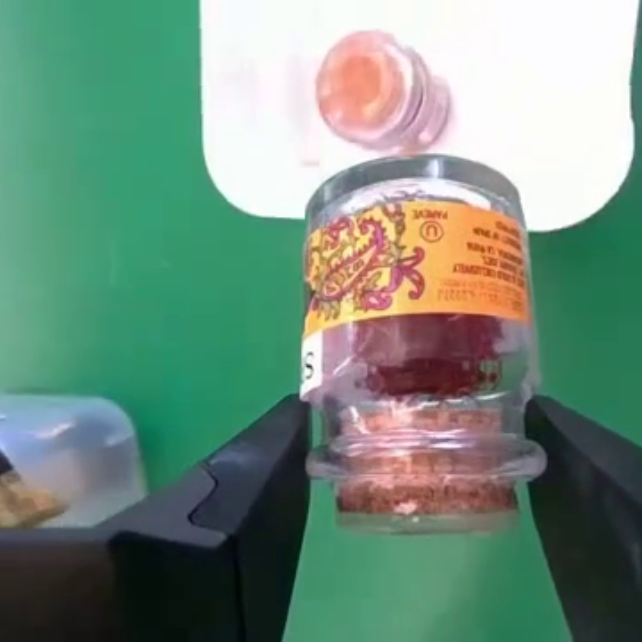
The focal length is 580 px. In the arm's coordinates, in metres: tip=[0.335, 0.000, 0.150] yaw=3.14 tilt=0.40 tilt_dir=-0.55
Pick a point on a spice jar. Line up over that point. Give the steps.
Spice jar: at (419, 337)
Spot straight below the gripper: (420, 427)
Offset right in the picture ≈ 0.004 m
Offset up in the picture ≈ 0.020 m
Picture right, in the arm's axes = (cos(yaw), sin(yaw)) = (cos(3.14), sin(3.14)) = (-1.000, 0.002)
Picture up, in the arm's axes = (-sin(yaw), cos(yaw)) = (-0.002, -1.000)
Move = offset right · picture right + offset up · picture up = 0.004 · (-1.000, 0.002) + 0.020 · (-0.002, -1.000) = (-0.004, -0.020) m
Goal = tip + move = (0.335, 0.000) + (-0.004, -0.020) = (0.331, -0.020) m
Length of the move = √((-0.004)² + (-0.020)²) = 0.02040 m
Already lined up (within 0.02 m)? 0.02040 ≥ 0.02, so no
